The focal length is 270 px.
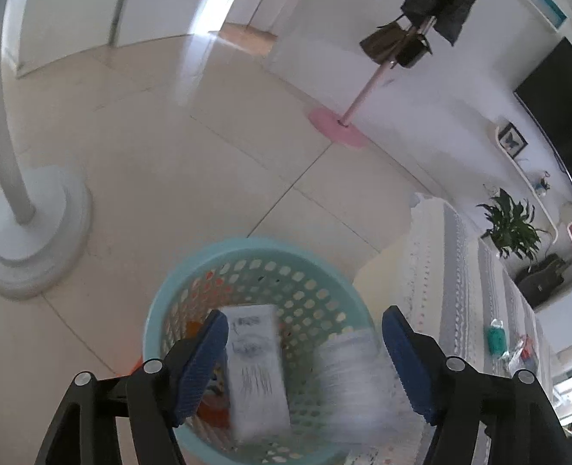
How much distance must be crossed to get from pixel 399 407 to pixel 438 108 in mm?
1608

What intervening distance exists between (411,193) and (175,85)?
1.374 m

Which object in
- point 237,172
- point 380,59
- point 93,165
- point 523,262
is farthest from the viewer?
point 523,262

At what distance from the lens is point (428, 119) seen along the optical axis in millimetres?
1326

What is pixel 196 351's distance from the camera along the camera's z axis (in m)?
0.082

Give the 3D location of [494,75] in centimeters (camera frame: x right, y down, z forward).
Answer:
(115.5, -92.5, 95.5)

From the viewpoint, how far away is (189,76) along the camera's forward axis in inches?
44.50

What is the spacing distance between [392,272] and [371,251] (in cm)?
55.9

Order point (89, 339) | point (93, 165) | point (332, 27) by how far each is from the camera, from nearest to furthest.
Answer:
point (89, 339)
point (93, 165)
point (332, 27)

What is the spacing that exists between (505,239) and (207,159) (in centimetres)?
159.0

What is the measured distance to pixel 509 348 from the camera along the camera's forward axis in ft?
1.064

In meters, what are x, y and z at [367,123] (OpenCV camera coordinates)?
(0.505, -0.695, 1.525)

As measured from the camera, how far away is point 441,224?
42.4 centimetres

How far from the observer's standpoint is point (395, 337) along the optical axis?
0.303ft

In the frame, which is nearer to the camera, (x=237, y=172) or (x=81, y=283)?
(x=81, y=283)

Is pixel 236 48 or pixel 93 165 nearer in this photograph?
pixel 93 165

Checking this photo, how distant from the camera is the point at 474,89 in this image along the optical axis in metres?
1.072

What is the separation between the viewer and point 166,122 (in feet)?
2.821

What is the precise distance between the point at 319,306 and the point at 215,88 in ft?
3.950

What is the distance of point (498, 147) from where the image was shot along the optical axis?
1.160m

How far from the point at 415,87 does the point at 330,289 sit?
1477mm

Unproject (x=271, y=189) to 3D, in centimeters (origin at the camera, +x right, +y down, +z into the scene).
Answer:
(-5.0, -14.3, 88.2)

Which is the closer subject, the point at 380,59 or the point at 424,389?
the point at 424,389
